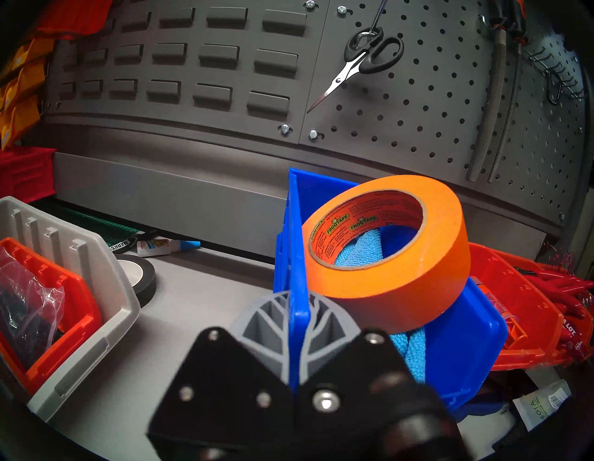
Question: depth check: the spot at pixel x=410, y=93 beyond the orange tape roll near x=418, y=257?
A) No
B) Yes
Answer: B)

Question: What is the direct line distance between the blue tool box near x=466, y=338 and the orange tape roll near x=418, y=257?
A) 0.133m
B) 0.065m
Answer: B)

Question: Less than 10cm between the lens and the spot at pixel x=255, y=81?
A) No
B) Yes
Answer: A)

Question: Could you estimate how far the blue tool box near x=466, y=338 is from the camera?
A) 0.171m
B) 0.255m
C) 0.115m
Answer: C)

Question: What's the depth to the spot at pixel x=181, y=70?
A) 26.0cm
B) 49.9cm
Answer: A)

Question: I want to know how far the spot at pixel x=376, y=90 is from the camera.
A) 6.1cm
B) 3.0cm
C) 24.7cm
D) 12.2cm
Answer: C)

